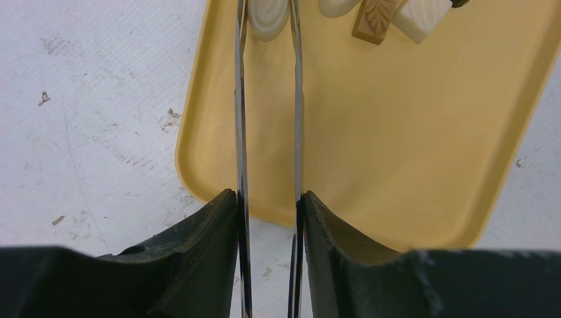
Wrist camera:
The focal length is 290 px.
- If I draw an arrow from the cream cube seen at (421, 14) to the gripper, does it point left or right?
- Left.
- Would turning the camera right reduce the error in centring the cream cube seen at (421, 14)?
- Yes.
